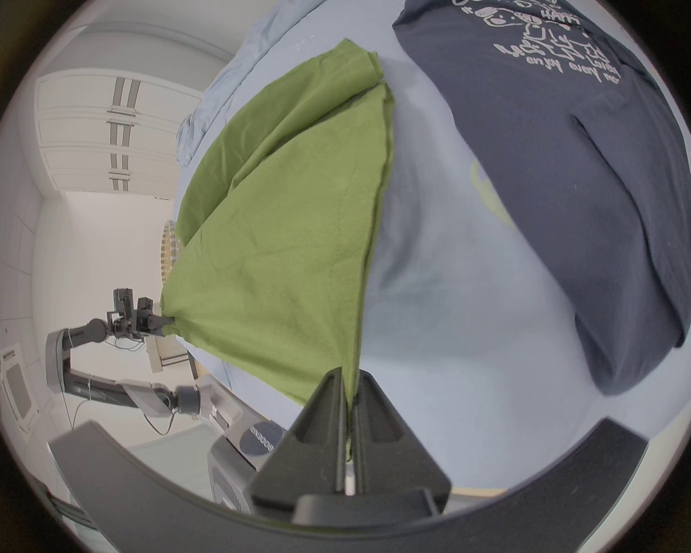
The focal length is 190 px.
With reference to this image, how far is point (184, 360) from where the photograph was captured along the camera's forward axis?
232.8cm

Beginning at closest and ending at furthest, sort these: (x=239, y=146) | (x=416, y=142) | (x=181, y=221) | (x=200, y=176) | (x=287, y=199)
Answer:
(x=416, y=142) < (x=287, y=199) < (x=239, y=146) < (x=200, y=176) < (x=181, y=221)

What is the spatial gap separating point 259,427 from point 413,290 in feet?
1.140

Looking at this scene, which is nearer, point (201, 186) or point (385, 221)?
point (385, 221)

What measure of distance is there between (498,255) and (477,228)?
0.071 feet

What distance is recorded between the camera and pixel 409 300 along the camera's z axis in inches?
5.04

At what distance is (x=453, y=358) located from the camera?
0.361ft

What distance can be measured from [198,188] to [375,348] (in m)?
0.334

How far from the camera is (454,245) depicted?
110 mm

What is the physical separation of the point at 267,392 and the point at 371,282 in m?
0.240

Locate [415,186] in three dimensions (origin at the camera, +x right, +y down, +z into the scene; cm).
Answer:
(5.2, -6.5, 12.2)

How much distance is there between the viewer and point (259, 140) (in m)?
0.189

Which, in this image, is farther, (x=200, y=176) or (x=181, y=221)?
(x=181, y=221)

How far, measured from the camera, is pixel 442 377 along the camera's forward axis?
113 millimetres

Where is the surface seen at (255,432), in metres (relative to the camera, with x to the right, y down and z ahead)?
(-0.153, 0.268, 0.242)

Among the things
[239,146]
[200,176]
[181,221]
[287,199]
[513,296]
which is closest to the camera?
[513,296]

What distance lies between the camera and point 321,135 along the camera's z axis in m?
0.126

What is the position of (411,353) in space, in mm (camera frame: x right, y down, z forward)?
(49, 57, 127)

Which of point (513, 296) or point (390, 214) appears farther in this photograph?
point (390, 214)

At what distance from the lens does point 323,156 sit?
0.129 meters

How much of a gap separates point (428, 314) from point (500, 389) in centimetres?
7.5

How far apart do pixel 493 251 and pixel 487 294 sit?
2.7 cm

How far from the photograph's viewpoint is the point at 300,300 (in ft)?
0.500
